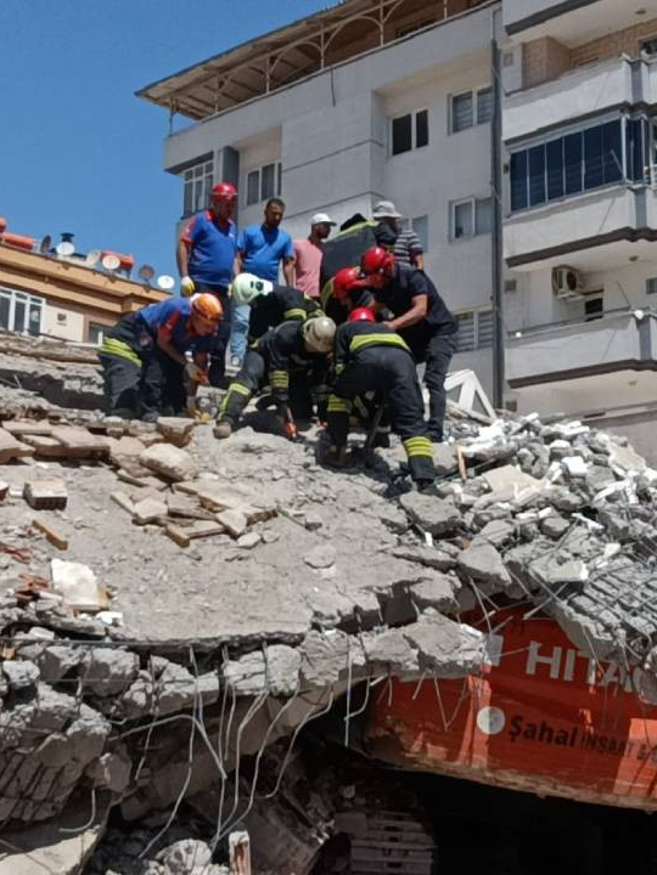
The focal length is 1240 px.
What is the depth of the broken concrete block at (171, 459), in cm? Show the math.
Edges: (145, 448), (195, 476)
Real size: about 35.6 cm
Size in pixels = sqrt((195 - 145)^2 + (476 - 448)^2) = 57 px
Depth = focal length * real size / size in pixels = 1240 * 35.6 / 57 = 774.5 cm
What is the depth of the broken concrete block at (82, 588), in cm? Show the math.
Edges: (50, 586), (103, 586)
Real size: about 24.5 cm
Size in pixels = 103 - 50 = 53 px
Depth = focal length * real size / size in pixels = 1240 * 24.5 / 53 = 573.2 cm
